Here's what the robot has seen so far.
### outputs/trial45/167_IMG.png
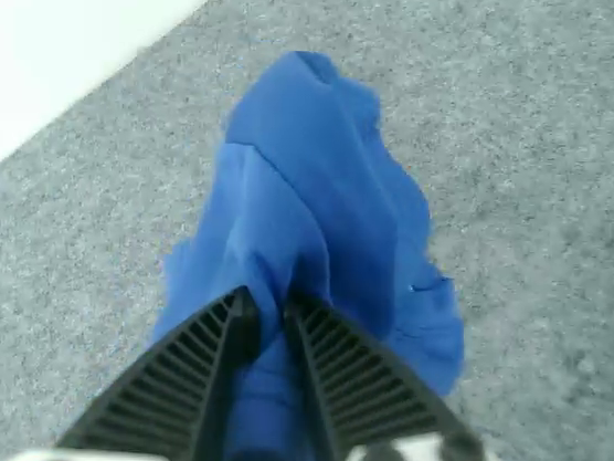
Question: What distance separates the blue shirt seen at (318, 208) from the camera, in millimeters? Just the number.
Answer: 135

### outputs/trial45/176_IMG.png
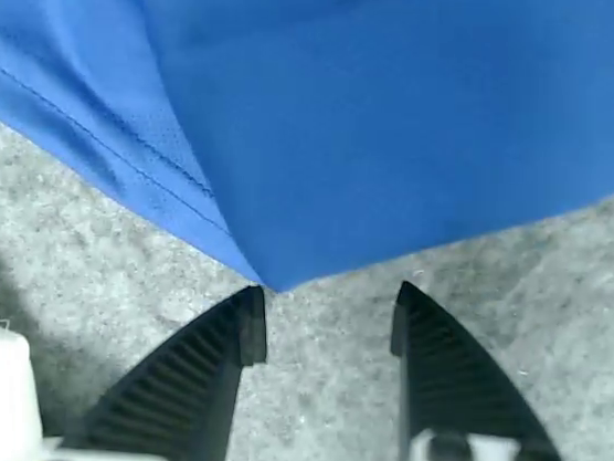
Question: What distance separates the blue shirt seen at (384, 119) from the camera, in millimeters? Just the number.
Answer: 128

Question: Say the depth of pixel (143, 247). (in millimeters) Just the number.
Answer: 156

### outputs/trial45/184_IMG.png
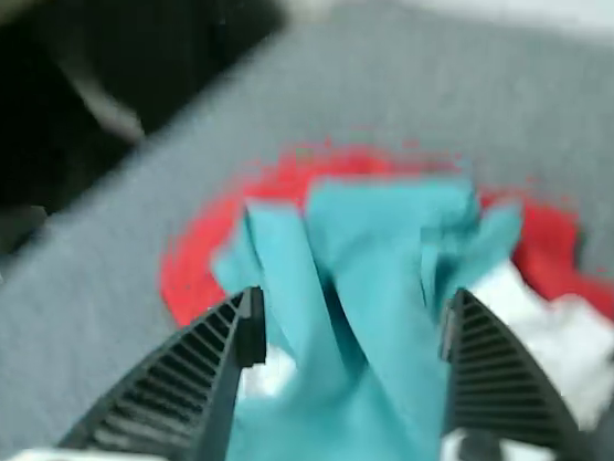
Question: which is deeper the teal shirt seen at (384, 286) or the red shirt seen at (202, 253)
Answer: red shirt

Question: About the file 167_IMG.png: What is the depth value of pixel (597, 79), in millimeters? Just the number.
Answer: 331

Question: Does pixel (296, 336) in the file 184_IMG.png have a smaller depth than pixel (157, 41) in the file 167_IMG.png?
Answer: Yes.

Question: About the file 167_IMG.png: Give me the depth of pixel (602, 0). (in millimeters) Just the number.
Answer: 351

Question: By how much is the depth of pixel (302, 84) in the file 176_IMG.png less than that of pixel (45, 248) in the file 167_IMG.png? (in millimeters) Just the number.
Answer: 215

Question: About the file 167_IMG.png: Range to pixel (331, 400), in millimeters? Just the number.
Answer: 93

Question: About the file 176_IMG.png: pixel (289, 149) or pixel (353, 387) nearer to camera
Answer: pixel (289, 149)

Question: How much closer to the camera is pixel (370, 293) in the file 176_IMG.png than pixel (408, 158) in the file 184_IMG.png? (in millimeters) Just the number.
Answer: 212

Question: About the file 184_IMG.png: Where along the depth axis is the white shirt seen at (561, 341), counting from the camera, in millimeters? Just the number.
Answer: 249

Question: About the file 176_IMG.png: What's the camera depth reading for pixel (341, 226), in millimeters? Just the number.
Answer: 146

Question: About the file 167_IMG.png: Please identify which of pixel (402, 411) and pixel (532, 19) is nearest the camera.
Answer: pixel (402, 411)

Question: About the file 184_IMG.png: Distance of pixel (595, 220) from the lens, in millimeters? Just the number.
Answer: 321

